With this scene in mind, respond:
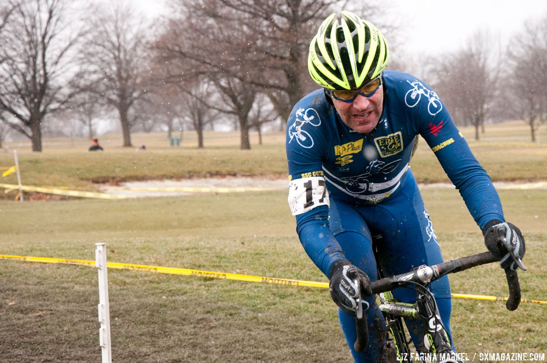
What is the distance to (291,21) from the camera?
2562cm

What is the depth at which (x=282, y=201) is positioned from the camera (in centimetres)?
1592

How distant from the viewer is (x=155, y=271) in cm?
727

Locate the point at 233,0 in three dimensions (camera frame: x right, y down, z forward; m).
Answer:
(-1.90, -8.69, 26.30)

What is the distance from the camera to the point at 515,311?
5562 millimetres

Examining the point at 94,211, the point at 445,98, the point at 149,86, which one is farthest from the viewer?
the point at 445,98

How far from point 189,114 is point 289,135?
144 ft

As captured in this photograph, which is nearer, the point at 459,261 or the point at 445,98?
the point at 459,261

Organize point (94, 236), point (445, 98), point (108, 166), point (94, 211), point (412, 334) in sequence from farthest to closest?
point (445, 98) → point (108, 166) → point (94, 211) → point (94, 236) → point (412, 334)

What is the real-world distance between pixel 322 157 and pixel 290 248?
5.43 metres

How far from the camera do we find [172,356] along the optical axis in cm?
472

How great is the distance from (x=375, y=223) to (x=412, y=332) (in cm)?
73

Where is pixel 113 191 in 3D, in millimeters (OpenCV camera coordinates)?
(-6037, 396, 20703)

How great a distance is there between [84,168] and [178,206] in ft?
37.4

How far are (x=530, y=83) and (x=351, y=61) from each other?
30521 millimetres

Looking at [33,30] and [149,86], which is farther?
[33,30]

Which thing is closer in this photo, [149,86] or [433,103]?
[433,103]

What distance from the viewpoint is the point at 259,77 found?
27.5 metres

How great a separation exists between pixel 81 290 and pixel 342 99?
15.8 feet

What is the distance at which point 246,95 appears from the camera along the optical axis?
32.9 m

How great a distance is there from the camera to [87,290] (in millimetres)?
6523

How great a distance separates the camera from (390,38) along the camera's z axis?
27.0m

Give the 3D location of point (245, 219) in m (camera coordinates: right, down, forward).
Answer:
(-0.66, 0.87, 12.62)
